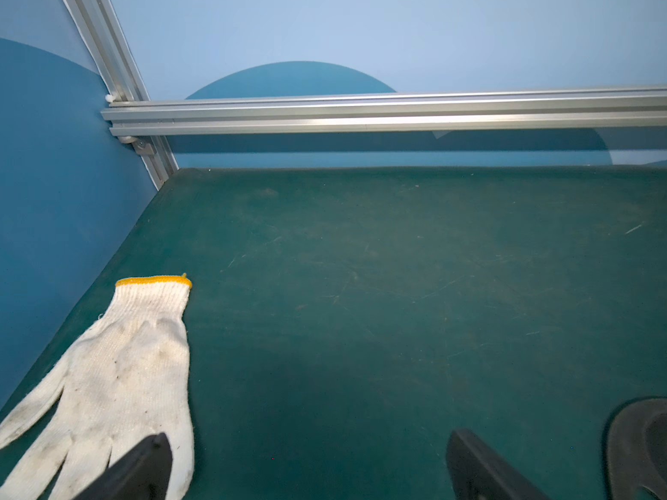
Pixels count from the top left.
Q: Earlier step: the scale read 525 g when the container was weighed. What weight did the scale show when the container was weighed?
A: 525 g
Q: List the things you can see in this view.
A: A white glove, a green work surface, metal rails, blue panels, dark gripper tips and part of a dark object at the right edge.
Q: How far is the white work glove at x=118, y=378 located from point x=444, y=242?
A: That's roughly 30.8 centimeters.
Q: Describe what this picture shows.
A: A white knitted glove with a yellow-orange cuff edge lies on the left of a scuffed green surface, with blue panels and metal rails behind it and a dark object partly visible at the lower right.
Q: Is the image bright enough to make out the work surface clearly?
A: Yes, the lighting is even enough to see the surface and its scratches clearly.
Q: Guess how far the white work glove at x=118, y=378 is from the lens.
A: Looks like 19.9 centimeters.
